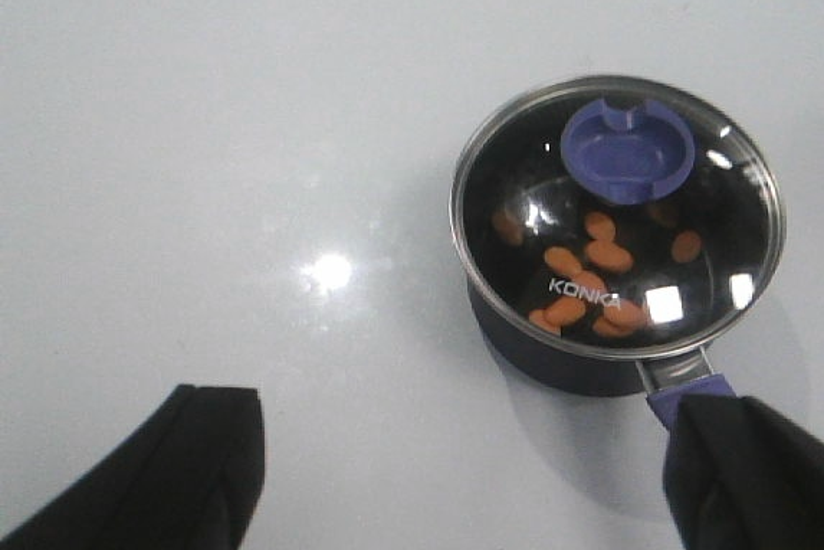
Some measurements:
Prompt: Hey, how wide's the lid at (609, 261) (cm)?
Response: 17.0

